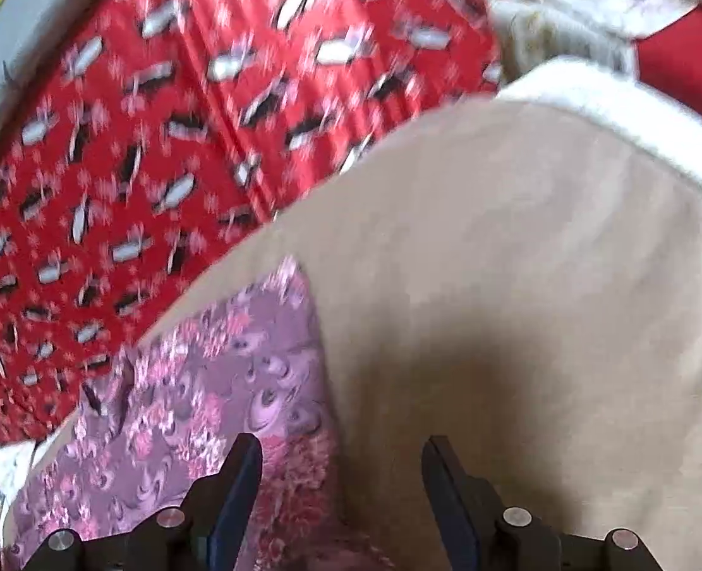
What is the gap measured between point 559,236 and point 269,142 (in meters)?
0.269

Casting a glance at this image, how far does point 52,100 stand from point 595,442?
45.3 centimetres

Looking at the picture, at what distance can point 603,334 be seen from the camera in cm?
12.7

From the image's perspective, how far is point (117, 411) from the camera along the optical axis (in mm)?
278

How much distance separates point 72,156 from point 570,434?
0.426 metres

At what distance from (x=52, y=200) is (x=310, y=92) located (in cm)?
27.6

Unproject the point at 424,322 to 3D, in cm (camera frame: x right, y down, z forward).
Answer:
(3.4, 1.7, 17.7)

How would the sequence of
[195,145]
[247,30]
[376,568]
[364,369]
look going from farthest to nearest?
[195,145]
[247,30]
[364,369]
[376,568]

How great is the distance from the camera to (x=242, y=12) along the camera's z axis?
0.262 meters

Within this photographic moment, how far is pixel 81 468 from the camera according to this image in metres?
0.265

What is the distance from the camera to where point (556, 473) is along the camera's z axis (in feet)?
0.365

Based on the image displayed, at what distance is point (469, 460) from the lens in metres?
0.131

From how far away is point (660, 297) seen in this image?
11.9 cm

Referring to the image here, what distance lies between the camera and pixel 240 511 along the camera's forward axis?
0.269ft

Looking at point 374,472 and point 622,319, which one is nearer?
point 622,319

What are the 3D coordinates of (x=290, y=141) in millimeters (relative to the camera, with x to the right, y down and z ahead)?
(-55, -135, 343)

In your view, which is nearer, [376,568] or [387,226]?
[376,568]

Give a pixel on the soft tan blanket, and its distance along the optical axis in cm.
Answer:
[582, 288], 14.2 cm
